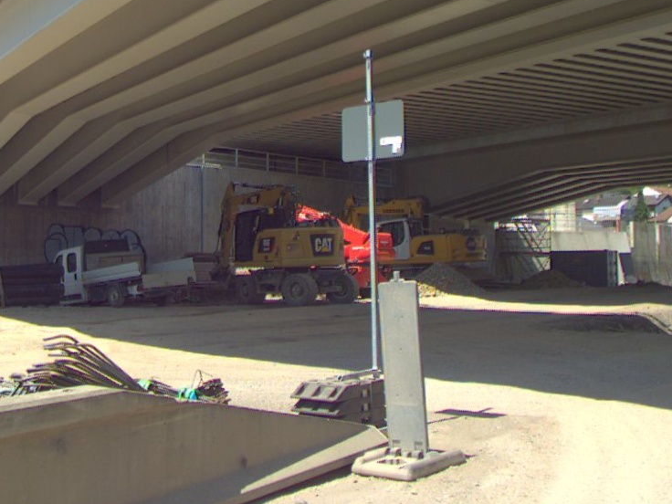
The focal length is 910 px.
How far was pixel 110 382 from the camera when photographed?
11167 mm

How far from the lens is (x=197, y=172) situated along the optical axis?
40.5 meters

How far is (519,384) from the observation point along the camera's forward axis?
10309 mm

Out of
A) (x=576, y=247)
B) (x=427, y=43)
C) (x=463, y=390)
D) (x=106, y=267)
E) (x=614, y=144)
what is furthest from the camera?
(x=576, y=247)

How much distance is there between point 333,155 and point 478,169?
25.0 feet

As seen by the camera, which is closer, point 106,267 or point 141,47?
point 141,47

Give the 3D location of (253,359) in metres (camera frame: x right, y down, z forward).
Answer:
(-1.28, 1.58, 13.98)

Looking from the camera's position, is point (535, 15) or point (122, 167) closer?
point (535, 15)

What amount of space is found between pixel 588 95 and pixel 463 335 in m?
21.2

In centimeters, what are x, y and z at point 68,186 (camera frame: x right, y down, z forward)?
(-1054, -250, 3474)

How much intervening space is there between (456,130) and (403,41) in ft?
80.3

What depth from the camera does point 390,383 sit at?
34.8 ft

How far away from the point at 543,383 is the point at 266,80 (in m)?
15.2

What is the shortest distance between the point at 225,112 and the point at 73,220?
39.2 ft

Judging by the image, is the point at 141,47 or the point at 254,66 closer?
the point at 141,47

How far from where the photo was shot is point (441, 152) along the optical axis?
51.4 metres

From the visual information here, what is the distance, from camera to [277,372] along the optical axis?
12.2 metres

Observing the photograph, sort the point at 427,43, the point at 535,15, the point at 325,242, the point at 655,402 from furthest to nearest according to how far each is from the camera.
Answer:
the point at 325,242 > the point at 427,43 > the point at 535,15 > the point at 655,402

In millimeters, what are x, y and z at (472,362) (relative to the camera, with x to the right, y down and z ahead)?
(1692, 1384, 12618)

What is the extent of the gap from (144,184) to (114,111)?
7.78 metres

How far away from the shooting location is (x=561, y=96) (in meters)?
36.8

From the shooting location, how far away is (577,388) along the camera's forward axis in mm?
10097

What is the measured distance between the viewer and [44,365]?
13419 millimetres
